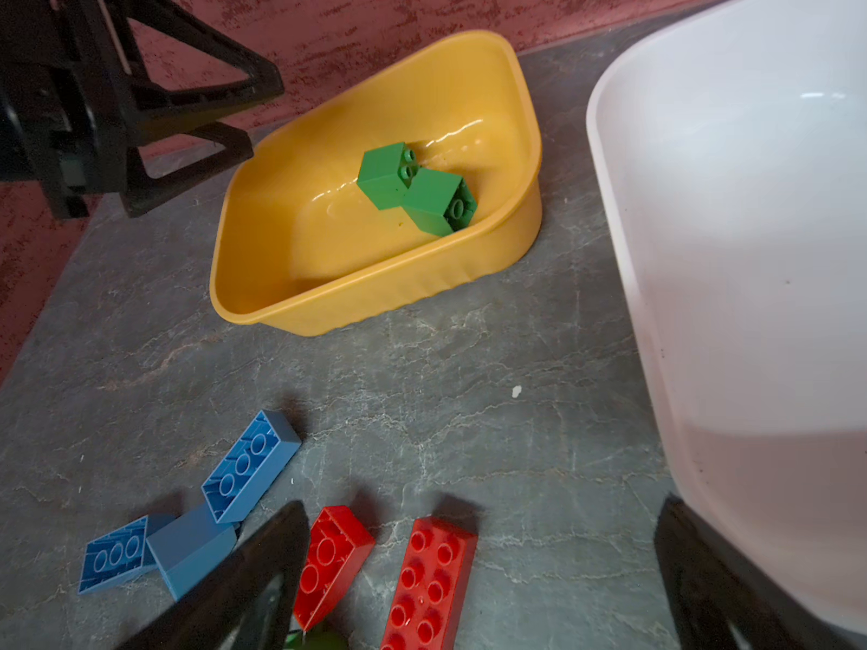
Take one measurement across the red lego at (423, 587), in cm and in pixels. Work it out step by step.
Physical size: about 3.5 cm
Edge pixels: (397, 581), (463, 596)
Apparent size = sqrt((463 - 397)^2 + (596 - 581)^2) = 68 px
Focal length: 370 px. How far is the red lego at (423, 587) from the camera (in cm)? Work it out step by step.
Depth = focal length * physical size / apparent size = 370 * 3.5 / 68 = 19.0 cm
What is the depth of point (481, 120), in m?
0.299
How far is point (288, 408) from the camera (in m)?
0.283
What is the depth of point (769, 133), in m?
0.215
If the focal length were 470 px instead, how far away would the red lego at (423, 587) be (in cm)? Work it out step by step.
Depth = focal length * physical size / apparent size = 470 * 3.5 / 68 = 24.2 cm
